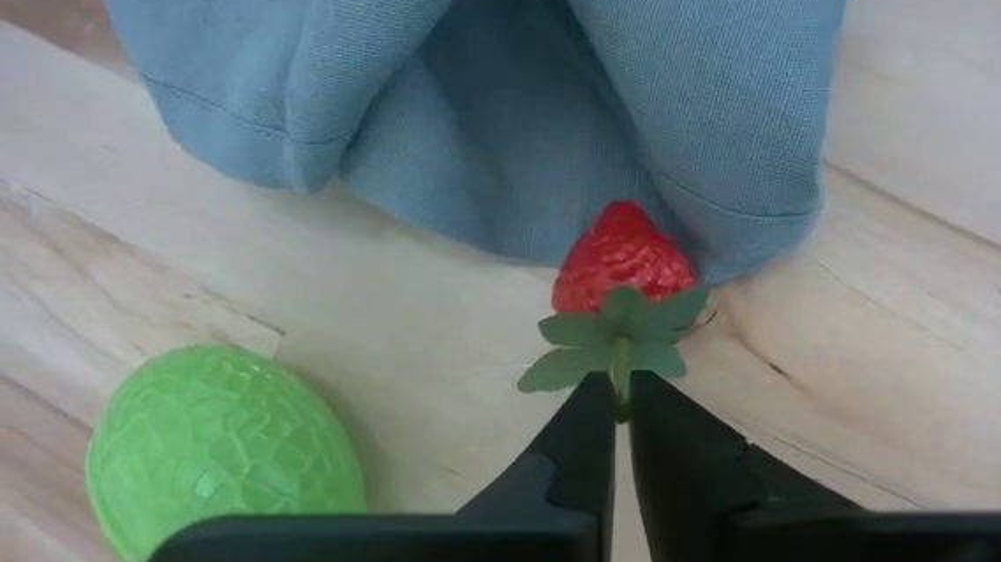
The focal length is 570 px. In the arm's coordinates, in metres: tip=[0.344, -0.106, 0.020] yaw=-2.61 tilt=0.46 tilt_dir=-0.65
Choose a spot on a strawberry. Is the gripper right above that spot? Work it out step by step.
Strawberry: pixel (615, 263)
Spot straight below the gripper: (633, 378)
Offset right in the picture ~ -0.001 m
Offset up in the picture ~ 0.026 m
Picture right, in the arm's axes = (cos(yaw), sin(yaw)) = (cos(-2.61), sin(-2.61)) = (-0.862, -0.507)
Picture up, in the arm's axes = (-sin(yaw), cos(yaw)) = (0.507, -0.862)
Move = offset right * picture right + offset up * picture up = -0.001 * (-0.862, -0.507) + 0.026 * (0.507, -0.862) = (0.014, -0.022) m
Target = tip + move = (0.344, -0.106) + (0.014, -0.022) = (0.358, -0.128) m
Distance to move = sqrt(0.014**2 + (-0.022)**2) = 0.026 m
Lined up (within 0.02 m)? 0.026 >= 0.02, so no
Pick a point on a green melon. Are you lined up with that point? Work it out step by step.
Green melon: pixel (222, 450)
Spot straight below the gripper: (633, 378)
Offset right in the picture ~ -0.079 m
Offset up in the picture ~ -0.012 m
Picture right, in the arm's axes = (cos(yaw), sin(yaw)) = (cos(-2.61), sin(-2.61)) = (-0.862, -0.507)
Picture up, in the arm's axes = (-sin(yaw), cos(yaw)) = (0.507, -0.862)
Move = offset right * picture right + offset up * picture up = -0.079 * (-0.862, -0.507) + (-0.012) * (0.507, -0.862) = (0.062, 0.050) m
Target = tip + move = (0.344, -0.106) + (0.062, 0.050) = (0.406, -0.056) m
Distance to move = sqrt(0.062**2 + 0.050**2) = 0.080 m
Lined up (within 0.02 m)? 0.080 >= 0.02, so no
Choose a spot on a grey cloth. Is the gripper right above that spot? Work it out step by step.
Grey cloth: pixel (527, 96)
Spot straight below the gripper: (633, 378)
Offset right in the picture ~ -0.025 m
Offset up in the picture ~ 0.072 m
Picture right, in the arm's axes = (cos(yaw), sin(yaw)) = (cos(-2.61), sin(-2.61)) = (-0.862, -0.507)
Picture up, in the arm's axes = (-sin(yaw), cos(yaw)) = (0.507, -0.862)
Move = offset right * picture right + offset up * picture up = -0.025 * (-0.862, -0.507) + 0.072 * (0.507, -0.862) = (0.058, -0.049) m
Target = tip + move = (0.344, -0.106) + (0.058, -0.049) = (0.402, -0.155) m
Distance to move = sqrt(0.058**2 + (-0.049)**2) = 0.076 m
Lined up (within 0.02 m)? 0.076 >= 0.02, so no
